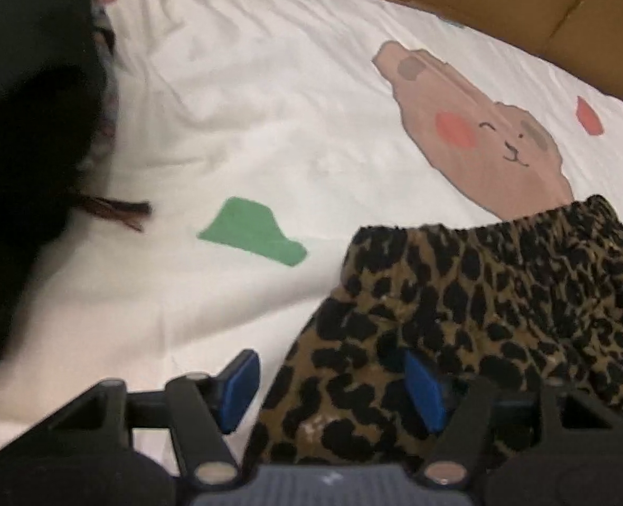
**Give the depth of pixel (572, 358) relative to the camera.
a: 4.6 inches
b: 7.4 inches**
b

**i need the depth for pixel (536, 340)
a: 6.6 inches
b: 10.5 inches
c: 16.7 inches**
a

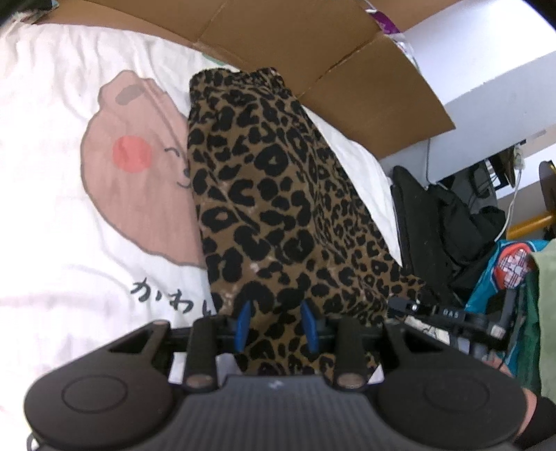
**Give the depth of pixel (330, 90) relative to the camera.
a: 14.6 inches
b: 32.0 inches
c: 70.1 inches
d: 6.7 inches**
a

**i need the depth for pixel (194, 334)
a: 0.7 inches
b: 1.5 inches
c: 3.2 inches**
c

